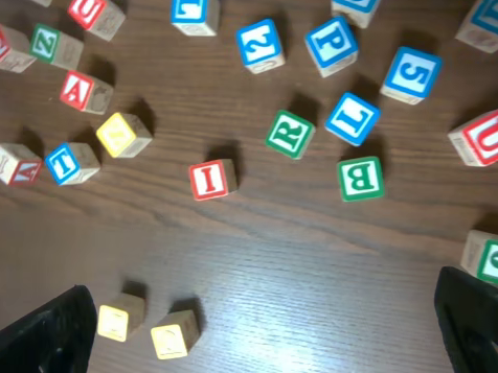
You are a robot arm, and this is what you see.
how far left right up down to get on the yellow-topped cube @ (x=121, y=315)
It needs 0.123 m left and 0.169 m down.

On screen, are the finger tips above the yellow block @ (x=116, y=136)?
No.

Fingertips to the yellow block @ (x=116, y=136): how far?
My estimate: 0.250 m.

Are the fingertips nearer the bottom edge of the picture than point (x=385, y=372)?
No.

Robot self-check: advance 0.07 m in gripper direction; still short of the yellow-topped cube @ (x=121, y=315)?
Yes

